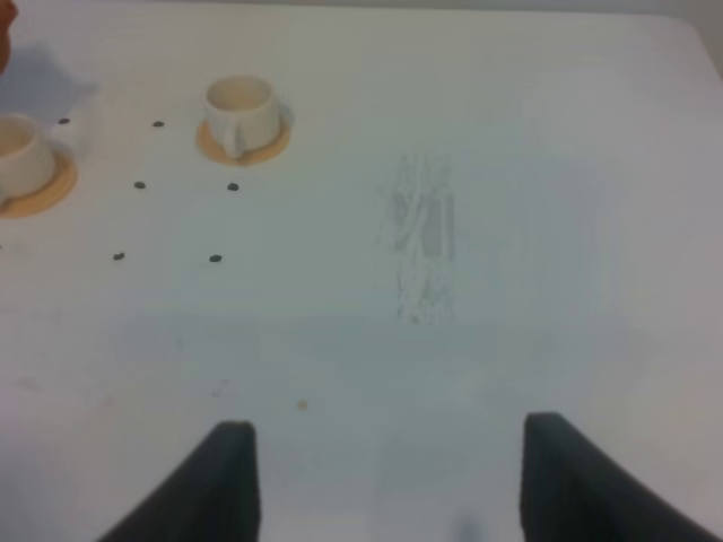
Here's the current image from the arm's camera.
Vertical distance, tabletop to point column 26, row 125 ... 1.6in
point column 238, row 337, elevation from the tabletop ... 0.0in
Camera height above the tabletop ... 13.6in
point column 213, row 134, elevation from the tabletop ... 0.8in
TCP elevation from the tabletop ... 9.3in
